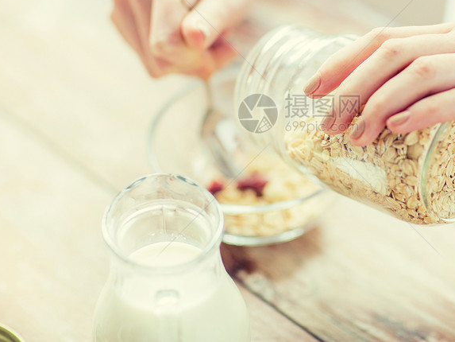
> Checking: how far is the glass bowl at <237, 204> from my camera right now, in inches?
23.1 in
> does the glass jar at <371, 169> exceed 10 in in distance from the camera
Yep
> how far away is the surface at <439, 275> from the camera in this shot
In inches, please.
22.6 in
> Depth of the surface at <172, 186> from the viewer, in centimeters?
47.1 cm
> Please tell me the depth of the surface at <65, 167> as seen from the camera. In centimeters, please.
62.2 cm
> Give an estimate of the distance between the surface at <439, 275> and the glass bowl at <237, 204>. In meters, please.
0.145 m
